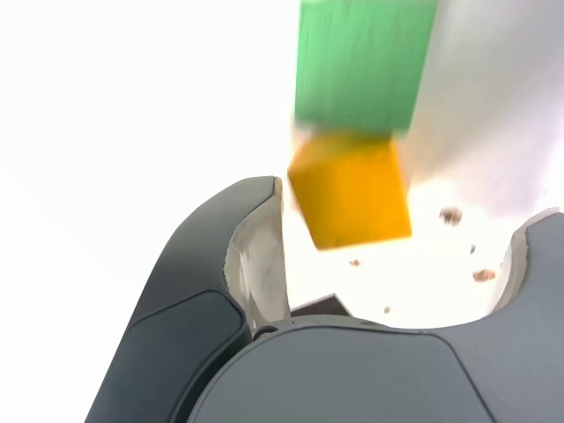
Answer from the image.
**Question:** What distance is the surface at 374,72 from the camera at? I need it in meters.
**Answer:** Approx. 0.106 meters

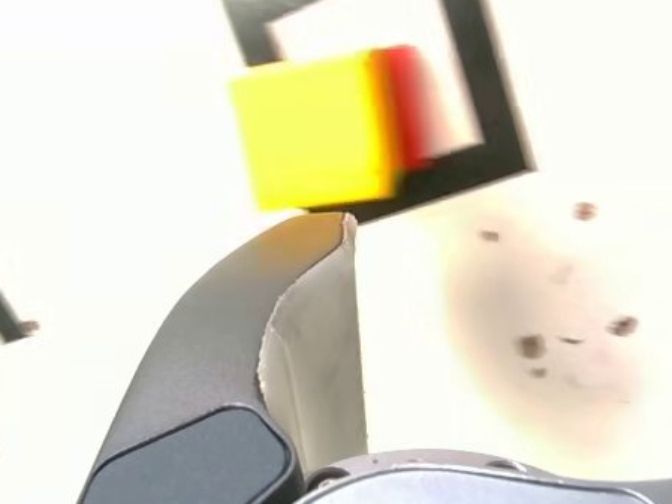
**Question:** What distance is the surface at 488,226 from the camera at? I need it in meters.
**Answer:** Approx. 0.245 meters

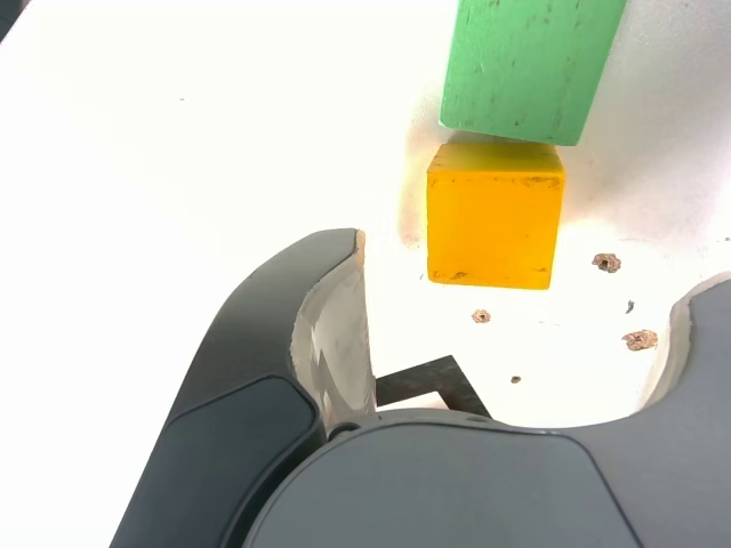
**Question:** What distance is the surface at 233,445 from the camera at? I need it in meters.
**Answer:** Approx. 0.063 meters

